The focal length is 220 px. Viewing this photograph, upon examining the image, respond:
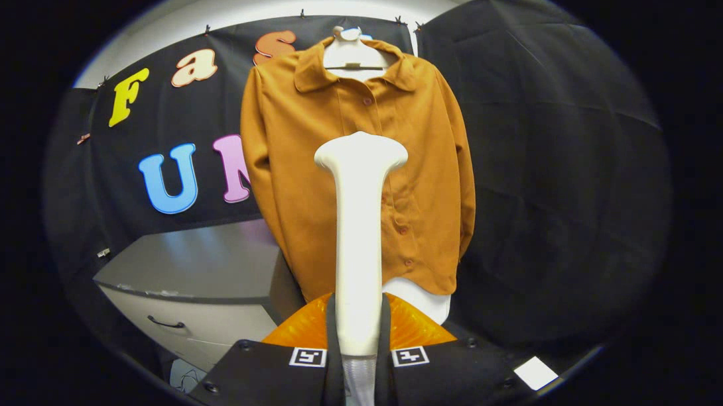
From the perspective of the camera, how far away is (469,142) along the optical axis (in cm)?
81.7

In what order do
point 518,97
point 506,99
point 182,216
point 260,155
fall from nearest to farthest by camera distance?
point 260,155 < point 518,97 < point 506,99 < point 182,216

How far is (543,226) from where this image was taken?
1.757 feet

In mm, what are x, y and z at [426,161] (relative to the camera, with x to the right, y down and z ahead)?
(127, -92, 403)

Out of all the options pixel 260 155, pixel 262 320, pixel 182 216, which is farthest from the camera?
pixel 182 216

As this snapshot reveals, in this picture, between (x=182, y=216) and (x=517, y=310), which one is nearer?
(x=517, y=310)

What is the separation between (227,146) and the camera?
726 millimetres

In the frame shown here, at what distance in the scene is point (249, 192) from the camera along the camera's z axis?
0.812m

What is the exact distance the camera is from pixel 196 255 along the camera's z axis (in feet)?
1.076

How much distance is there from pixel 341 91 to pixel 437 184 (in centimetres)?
27.3

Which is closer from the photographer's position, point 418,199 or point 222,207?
point 418,199

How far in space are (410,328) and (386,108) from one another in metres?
0.386

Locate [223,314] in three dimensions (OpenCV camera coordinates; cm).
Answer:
(-20.0, 18.7, 22.7)

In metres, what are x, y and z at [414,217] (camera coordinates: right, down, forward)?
(0.105, 0.033, 0.417)

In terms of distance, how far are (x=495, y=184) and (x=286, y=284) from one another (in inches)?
31.34

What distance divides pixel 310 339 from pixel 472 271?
100.9 centimetres

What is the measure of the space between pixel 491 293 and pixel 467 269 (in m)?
0.190

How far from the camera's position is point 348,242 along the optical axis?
0.136 meters

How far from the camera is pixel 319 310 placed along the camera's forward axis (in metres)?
0.110

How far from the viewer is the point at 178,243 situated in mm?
383

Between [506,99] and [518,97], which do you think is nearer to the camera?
[518,97]

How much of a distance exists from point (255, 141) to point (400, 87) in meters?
0.283

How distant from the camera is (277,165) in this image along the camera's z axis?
0.332m
